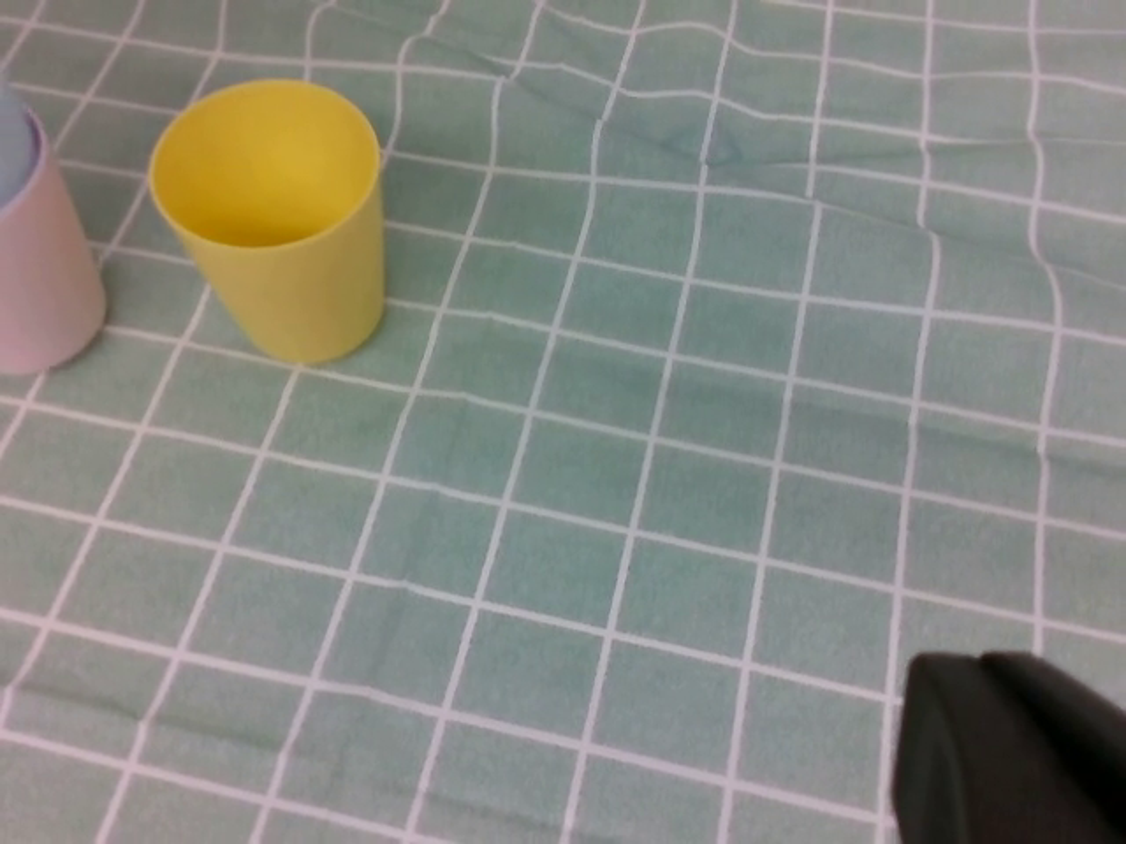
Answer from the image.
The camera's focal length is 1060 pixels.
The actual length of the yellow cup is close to 4.1 in.
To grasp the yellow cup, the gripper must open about 2.8 in.
